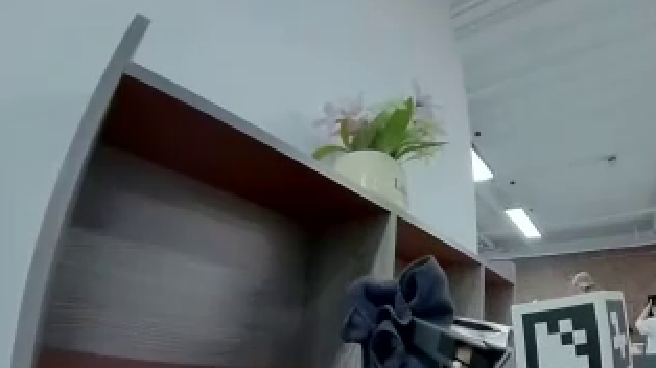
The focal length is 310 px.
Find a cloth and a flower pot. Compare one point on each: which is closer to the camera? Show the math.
Cloth: pixel (383, 308), depth ≈ 31.5 cm
Flower pot: pixel (372, 170), depth ≈ 39.7 cm
Depths: 31.5 < 39.7
Answer: cloth
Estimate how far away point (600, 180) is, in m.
2.800
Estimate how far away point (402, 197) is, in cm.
40.8
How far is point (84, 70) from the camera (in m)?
0.284
